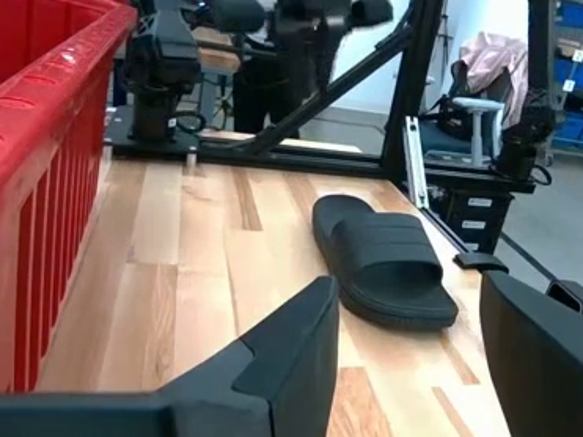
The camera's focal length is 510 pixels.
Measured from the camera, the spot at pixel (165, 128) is 74.7 cm away.
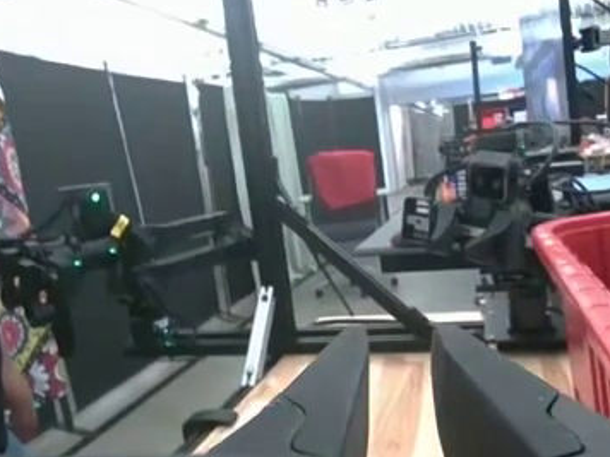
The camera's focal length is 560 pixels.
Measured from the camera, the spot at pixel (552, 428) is 6.1 cm away.
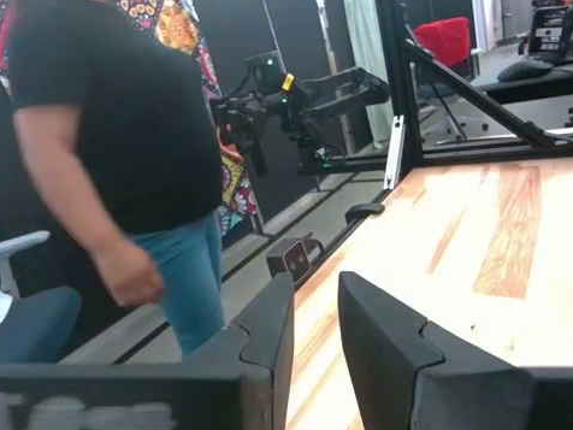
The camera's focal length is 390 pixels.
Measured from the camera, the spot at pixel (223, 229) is 274.1 cm away.
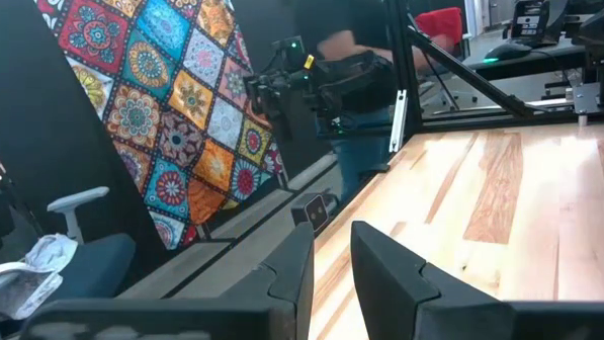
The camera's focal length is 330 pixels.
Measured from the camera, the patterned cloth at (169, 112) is 212.3 cm away.
